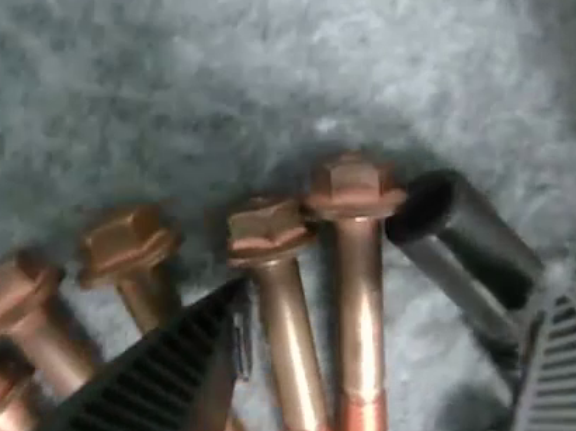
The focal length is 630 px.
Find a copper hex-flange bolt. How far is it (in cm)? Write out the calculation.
Location: (10, 299)
Edges: (0, 261), (49, 385)
Span in the image = sqrt((49 - 0)^2 + (385 - 261)^2) = 133 px
True span ≈ 2.5 cm
Depth = focal length * true span / span in the image = 630 * 2.5 / 133 = 11.8 cm
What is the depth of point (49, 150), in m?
0.113
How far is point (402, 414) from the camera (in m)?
0.131
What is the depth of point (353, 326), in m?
0.122
